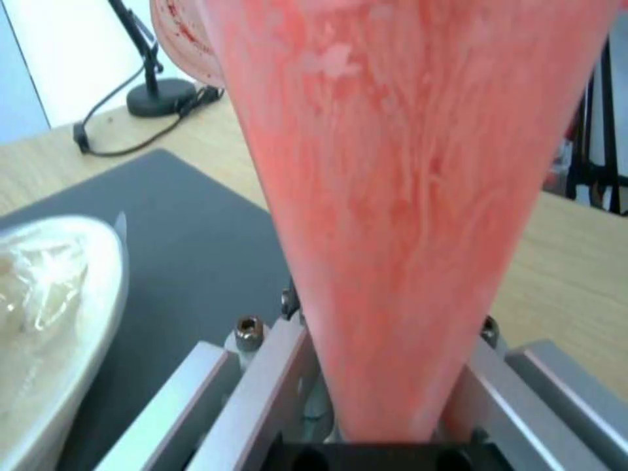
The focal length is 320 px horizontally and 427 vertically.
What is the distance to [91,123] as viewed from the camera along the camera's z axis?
0.639 metres

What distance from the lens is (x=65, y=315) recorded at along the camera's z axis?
258 millimetres

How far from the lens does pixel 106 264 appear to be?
0.807ft

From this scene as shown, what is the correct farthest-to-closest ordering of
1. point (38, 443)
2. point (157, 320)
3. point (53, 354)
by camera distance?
point (157, 320) > point (53, 354) > point (38, 443)

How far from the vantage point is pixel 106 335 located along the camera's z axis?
198mm

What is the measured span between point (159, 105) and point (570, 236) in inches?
28.04

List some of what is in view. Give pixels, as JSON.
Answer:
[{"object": "cup", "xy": [405, 196]}]

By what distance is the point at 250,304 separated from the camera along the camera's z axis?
30.8 centimetres

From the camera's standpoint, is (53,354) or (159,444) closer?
(159,444)

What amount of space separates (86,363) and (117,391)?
0.257ft

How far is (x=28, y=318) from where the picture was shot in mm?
252

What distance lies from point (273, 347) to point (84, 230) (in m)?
0.267

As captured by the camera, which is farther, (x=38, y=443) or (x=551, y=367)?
(x=38, y=443)

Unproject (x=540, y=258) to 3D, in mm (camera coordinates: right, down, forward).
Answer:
(244, 20, 343)

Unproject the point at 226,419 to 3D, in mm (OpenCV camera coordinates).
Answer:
(-18, 28, 64)

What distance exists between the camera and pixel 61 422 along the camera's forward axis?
0.542 feet

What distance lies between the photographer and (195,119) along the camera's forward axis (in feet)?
2.109

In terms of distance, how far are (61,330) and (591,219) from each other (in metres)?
0.566
